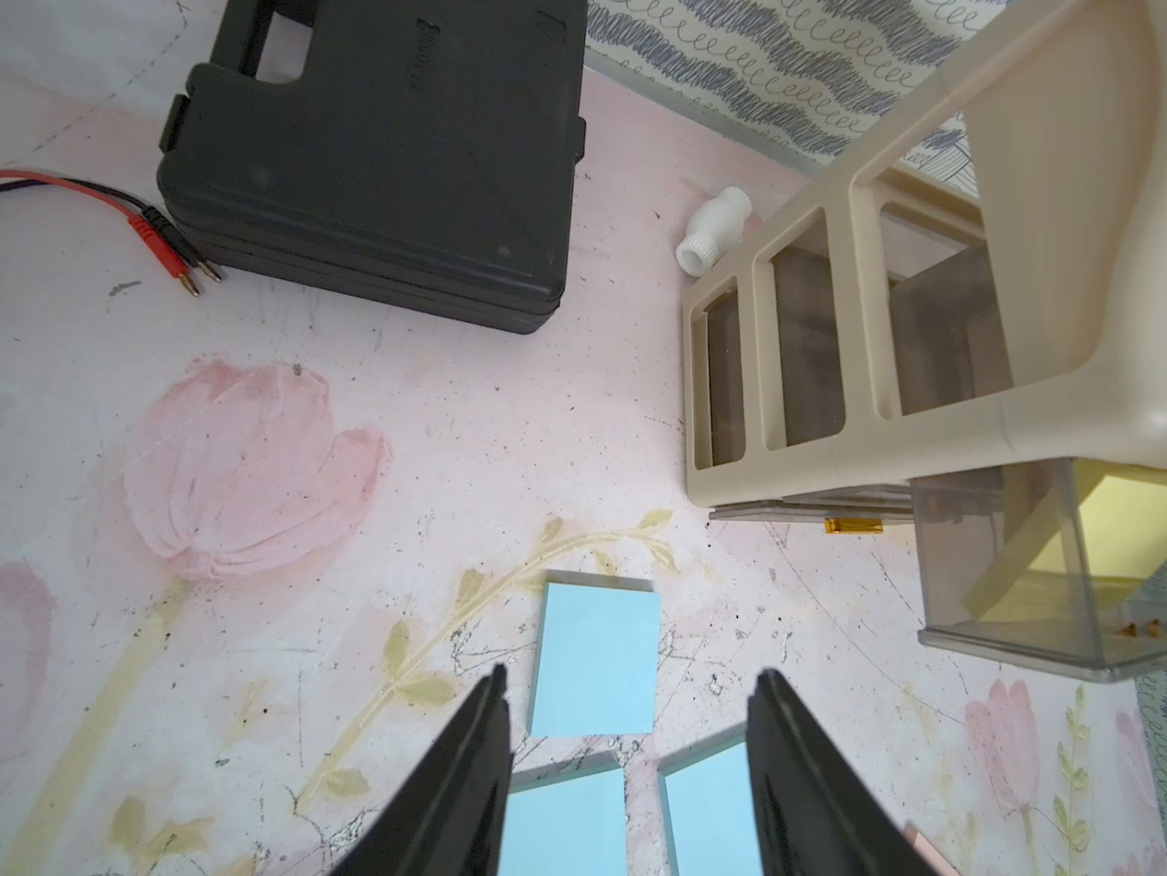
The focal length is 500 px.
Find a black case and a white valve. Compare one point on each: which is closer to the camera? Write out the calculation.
Black case: pixel (381, 177), depth ≈ 24.9 cm
White valve: pixel (716, 223), depth ≈ 38.6 cm
Depths: 24.9 < 38.6
Closer: black case
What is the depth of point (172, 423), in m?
0.245
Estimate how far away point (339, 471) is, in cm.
27.1
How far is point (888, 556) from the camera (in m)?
0.437
